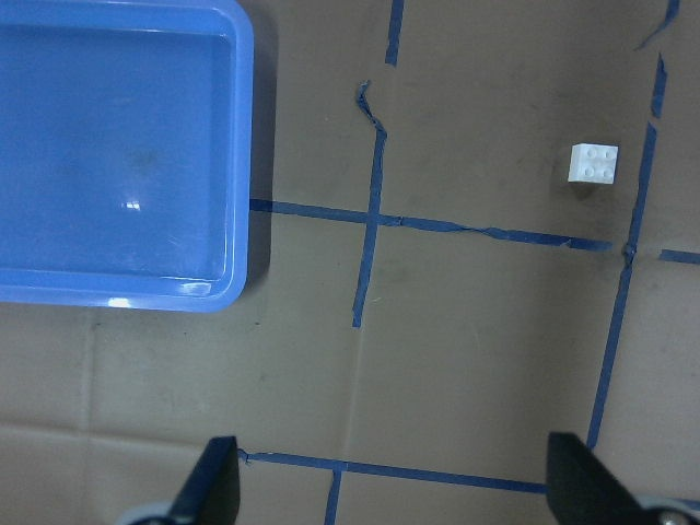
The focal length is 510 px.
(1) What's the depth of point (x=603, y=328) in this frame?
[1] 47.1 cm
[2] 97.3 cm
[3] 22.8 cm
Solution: [1]
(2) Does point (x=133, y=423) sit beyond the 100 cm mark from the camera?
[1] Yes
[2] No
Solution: [2]
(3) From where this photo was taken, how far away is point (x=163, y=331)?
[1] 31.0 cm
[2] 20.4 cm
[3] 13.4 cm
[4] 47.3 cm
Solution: [4]
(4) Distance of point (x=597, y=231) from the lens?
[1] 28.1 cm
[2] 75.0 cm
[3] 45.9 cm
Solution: [3]
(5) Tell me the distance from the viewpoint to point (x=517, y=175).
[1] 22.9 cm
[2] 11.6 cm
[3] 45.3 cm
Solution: [3]
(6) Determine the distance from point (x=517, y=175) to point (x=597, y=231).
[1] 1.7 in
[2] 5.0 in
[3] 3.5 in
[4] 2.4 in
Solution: [3]
